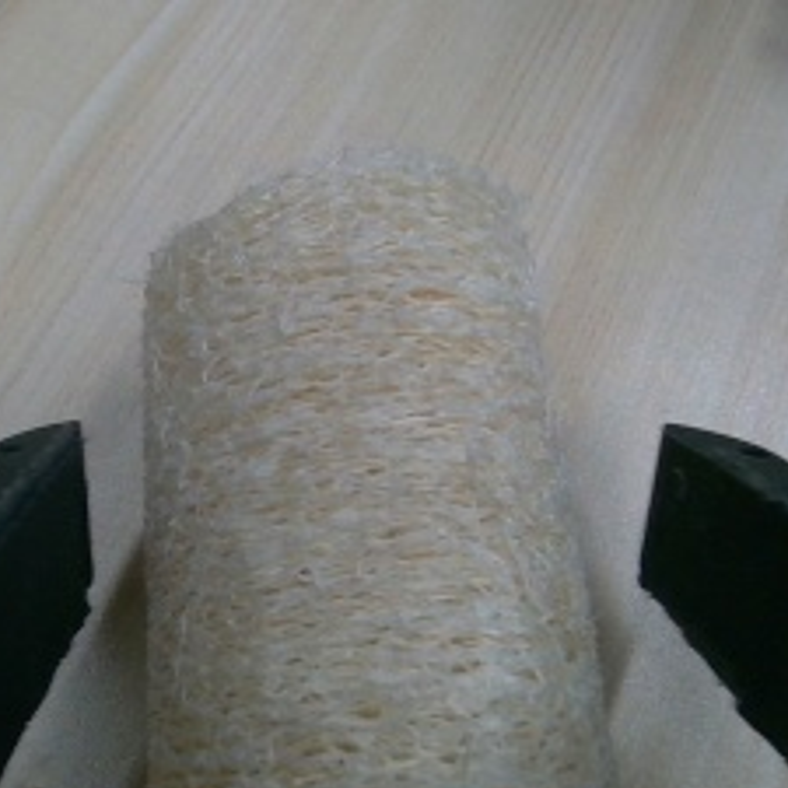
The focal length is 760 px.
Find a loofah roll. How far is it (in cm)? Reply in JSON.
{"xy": [376, 695], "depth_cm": 6.1}
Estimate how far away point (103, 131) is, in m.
0.141
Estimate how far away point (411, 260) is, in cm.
7.4
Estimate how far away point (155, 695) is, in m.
0.075
